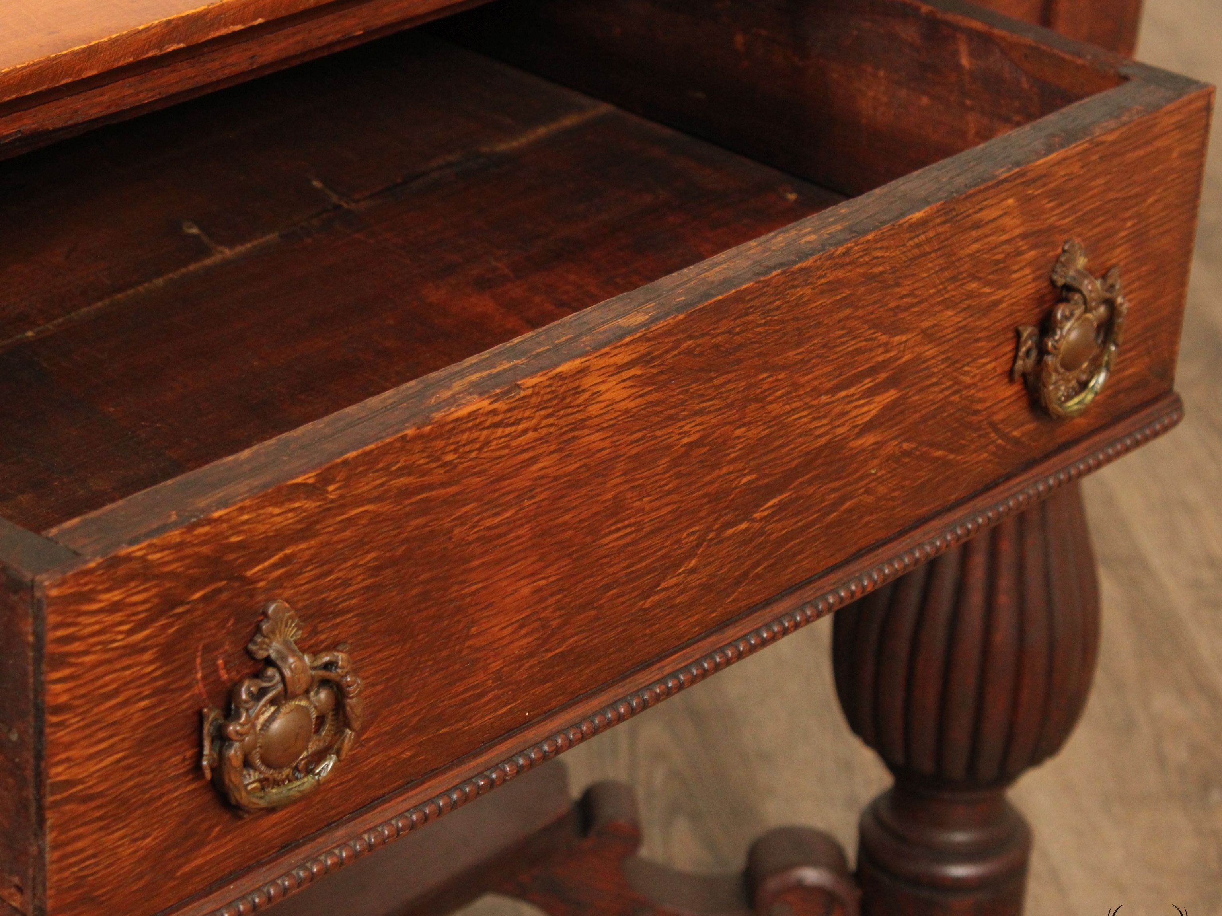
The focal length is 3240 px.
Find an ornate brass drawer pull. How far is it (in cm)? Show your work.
Pixel: (282, 719)
Edges: (240, 810), (301, 624)
Size in the image = √((301 − 240)² + (810 − 624)²) = 196 px
Physical size ≈ 6.6 cm
Distance = focal length × physical size / size in the image = 3240 × 6.6 / 196 = 109.1 cm
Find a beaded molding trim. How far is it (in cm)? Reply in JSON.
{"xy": [589, 730], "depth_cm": 122.5}
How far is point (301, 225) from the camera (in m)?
1.442
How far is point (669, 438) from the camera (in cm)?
118.3
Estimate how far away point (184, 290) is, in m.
1.377
